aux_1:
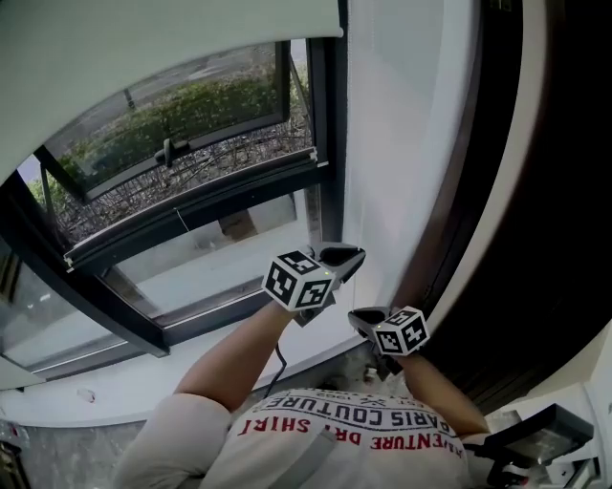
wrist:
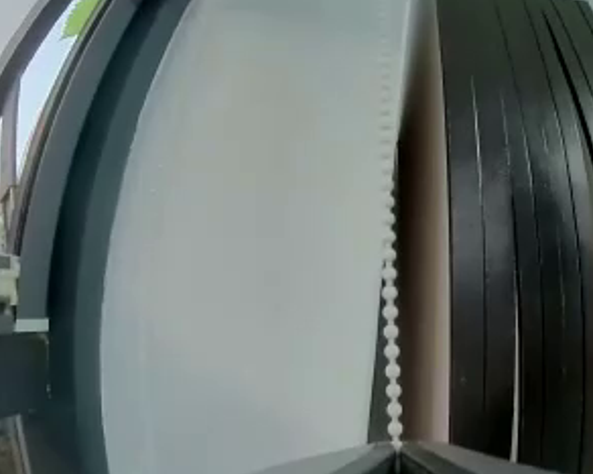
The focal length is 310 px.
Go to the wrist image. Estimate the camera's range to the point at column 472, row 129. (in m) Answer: approximately 0.262 meters
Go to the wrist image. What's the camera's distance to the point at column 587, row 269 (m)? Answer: approximately 0.279 meters
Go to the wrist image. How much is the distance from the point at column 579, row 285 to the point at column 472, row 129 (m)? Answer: approximately 0.250 meters
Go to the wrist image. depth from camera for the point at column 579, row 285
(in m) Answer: approximately 0.277 meters
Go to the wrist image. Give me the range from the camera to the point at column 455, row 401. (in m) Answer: approximately 0.211 meters
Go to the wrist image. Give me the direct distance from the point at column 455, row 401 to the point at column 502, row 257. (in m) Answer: approximately 0.137 meters
